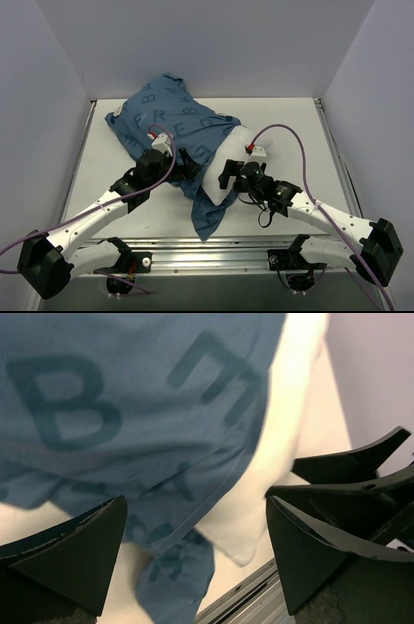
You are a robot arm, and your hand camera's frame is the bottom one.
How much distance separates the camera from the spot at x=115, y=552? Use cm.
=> 13.1
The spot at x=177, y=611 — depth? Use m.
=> 0.295
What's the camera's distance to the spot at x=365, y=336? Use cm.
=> 59.1
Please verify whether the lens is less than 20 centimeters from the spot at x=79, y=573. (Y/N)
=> Y.
